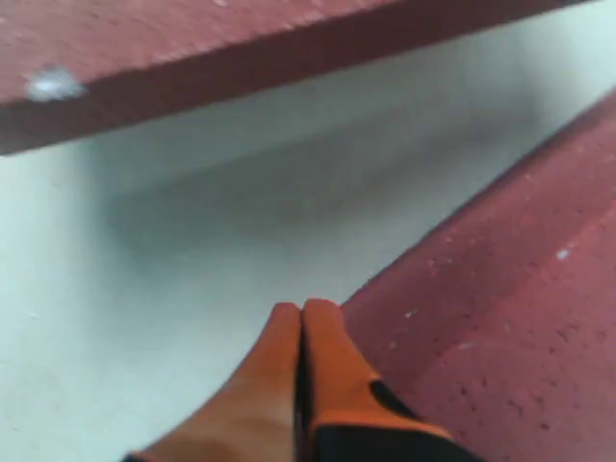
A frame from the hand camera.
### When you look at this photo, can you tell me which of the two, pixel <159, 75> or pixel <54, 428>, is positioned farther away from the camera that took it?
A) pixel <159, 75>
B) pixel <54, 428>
B

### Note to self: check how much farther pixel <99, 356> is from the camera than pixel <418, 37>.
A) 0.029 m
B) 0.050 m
B

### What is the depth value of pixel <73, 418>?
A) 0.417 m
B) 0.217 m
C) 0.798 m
B

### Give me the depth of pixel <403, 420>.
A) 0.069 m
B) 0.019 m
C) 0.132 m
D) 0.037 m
A

